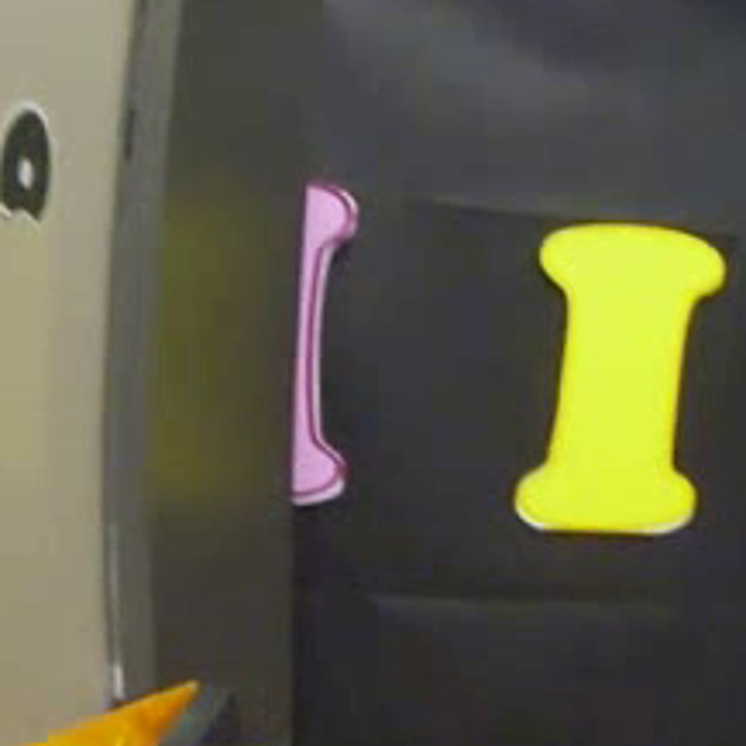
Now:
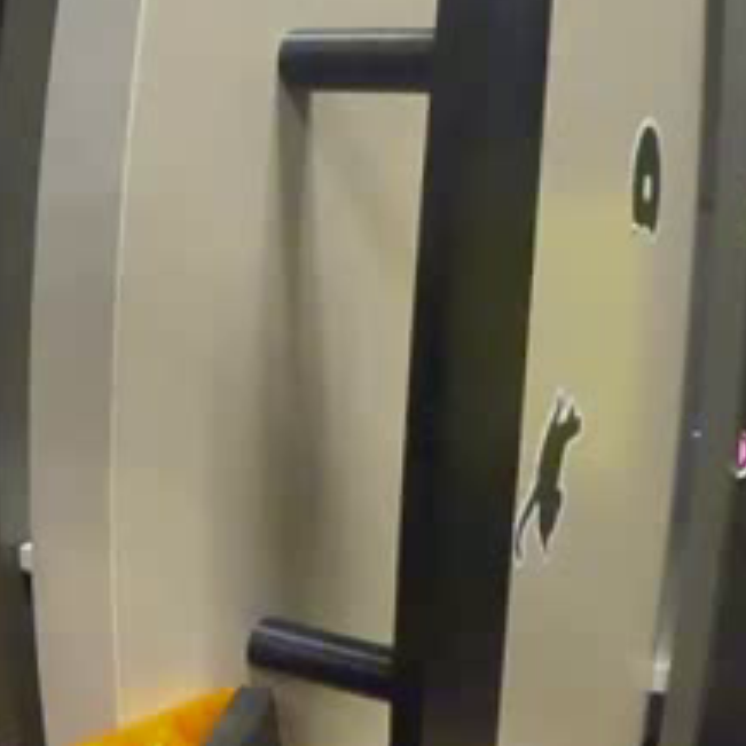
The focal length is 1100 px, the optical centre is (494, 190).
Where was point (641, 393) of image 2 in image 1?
[46, 383]
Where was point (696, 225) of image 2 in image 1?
[113, 216]
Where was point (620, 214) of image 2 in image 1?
out of view
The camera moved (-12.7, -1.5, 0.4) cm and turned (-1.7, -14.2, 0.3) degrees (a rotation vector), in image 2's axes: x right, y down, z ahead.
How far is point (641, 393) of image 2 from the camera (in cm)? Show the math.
In image 1: (46, 383)
Lens distortion: too large to triangulate
Depth by eye ≈ 39.1 cm
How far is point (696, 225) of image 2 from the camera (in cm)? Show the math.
In image 1: (113, 216)
Lens distortion: too large to triangulate
Depth by eye ≈ 44.5 cm
